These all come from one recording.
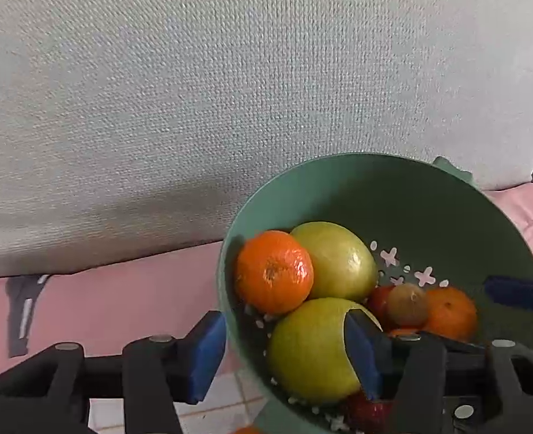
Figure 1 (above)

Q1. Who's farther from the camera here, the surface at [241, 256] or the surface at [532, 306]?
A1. the surface at [241, 256]

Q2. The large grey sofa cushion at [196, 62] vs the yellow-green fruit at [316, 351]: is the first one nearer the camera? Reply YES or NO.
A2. NO

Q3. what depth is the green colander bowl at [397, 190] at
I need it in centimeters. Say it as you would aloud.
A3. thirty centimetres

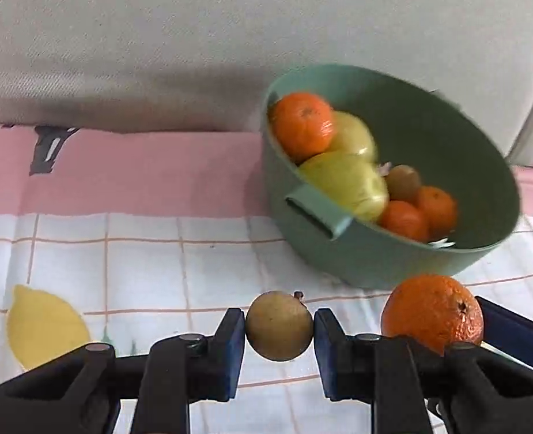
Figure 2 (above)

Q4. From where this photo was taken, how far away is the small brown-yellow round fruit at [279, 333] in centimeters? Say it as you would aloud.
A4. thirteen centimetres

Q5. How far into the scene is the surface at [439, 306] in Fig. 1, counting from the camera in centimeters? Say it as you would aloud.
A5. twenty-six centimetres

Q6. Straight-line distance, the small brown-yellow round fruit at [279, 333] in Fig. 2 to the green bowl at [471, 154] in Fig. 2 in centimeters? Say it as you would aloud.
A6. twenty-seven centimetres

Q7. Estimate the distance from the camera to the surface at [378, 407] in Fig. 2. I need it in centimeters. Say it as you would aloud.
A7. seven centimetres

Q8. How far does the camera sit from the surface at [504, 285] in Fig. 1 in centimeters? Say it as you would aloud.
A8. twenty centimetres

